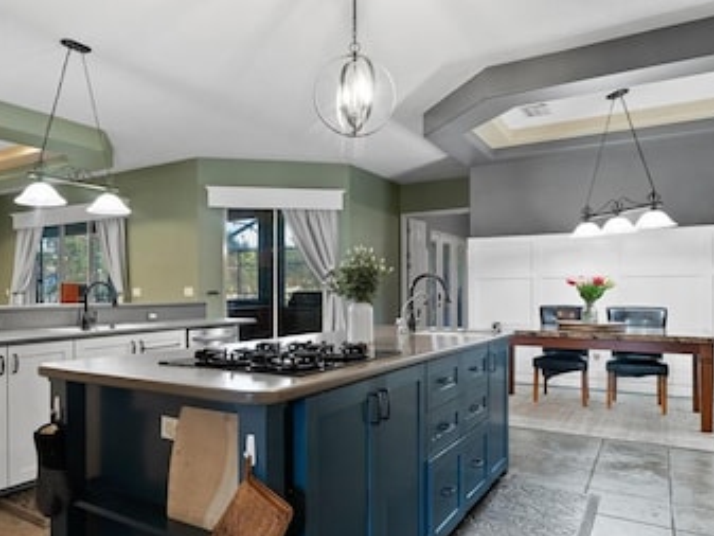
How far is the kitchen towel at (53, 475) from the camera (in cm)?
177.3
